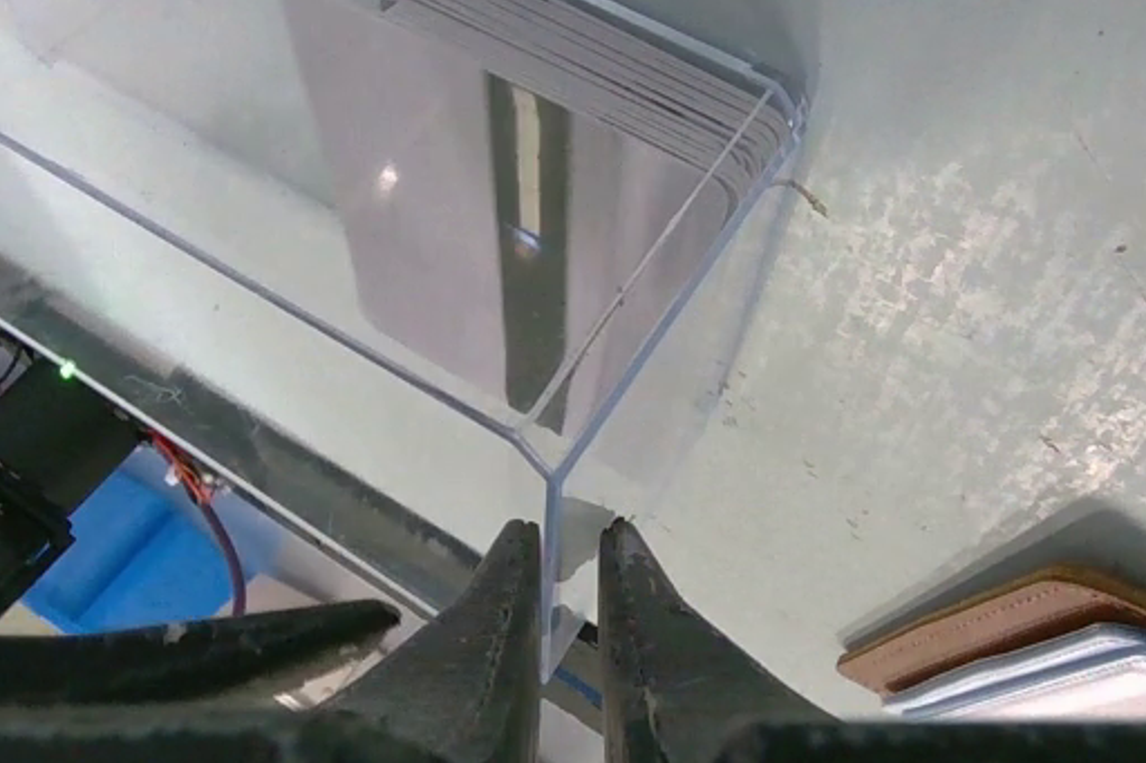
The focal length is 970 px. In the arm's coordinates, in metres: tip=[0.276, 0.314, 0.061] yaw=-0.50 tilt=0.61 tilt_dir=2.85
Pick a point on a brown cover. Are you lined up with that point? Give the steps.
Brown cover: pixel (1066, 598)
Going straight down, the gripper lands at: (724, 332)
Error right in the image ≈ 0.071 m
Error up in the image ≈ -0.020 m
Image right, in the arm's axes = (cos(yaw), sin(yaw)) = (cos(-0.50), sin(-0.50)) = (0.878, -0.479)
Image up, in the arm's axes = (-sin(yaw), cos(yaw)) = (0.479, 0.878)
Move = error right × image right + error up × image up = 0.071 × (0.878, -0.479) + (-0.020) × (0.479, 0.878) = (0.053, -0.052) m
Target = tip + move = (0.276, 0.314) + (0.053, -0.052) = (0.329, 0.262) m
Distance to move = √(0.053² + (-0.052)²) = 0.074 m
Lined up (within 0.02 m)? 0.074 ≥ 0.02, so no
